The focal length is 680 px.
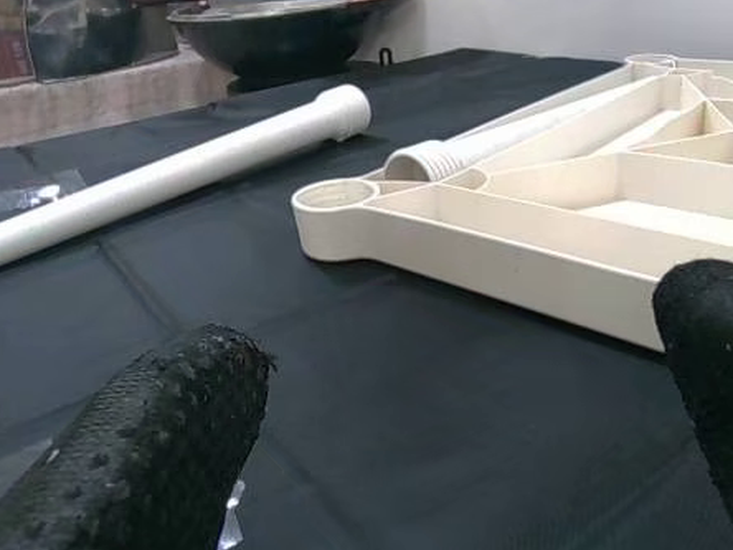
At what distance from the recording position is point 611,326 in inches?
12.13

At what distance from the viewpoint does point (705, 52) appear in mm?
741

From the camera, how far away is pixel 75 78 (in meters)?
1.185

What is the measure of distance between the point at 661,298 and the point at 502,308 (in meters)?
0.257

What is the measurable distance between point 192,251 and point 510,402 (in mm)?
260

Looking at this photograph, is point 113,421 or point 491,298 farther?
point 491,298

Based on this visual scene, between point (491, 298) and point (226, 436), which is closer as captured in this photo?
point (226, 436)

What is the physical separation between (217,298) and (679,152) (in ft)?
1.076

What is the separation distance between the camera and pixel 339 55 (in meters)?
1.082

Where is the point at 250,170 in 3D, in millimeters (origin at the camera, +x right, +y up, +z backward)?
(-101, 91, -594)

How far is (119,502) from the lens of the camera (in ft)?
0.208

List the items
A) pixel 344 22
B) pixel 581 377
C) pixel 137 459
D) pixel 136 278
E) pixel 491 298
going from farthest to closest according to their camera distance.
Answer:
1. pixel 344 22
2. pixel 136 278
3. pixel 491 298
4. pixel 581 377
5. pixel 137 459

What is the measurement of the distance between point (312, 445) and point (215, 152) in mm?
347

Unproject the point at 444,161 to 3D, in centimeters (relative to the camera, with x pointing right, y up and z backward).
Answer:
(5.2, 7.6, -44.0)

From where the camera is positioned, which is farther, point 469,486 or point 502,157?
point 502,157

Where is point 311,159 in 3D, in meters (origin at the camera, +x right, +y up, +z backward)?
(-0.049, 0.104, -0.607)

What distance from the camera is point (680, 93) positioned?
2.026 ft

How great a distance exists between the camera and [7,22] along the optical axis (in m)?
1.123

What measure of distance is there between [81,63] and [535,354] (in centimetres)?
112.5

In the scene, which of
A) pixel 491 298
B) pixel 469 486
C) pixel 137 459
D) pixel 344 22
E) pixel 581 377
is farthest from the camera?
pixel 344 22

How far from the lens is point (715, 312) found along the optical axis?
82mm

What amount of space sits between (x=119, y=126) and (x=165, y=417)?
2.563 ft

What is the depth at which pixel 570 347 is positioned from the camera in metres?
0.312
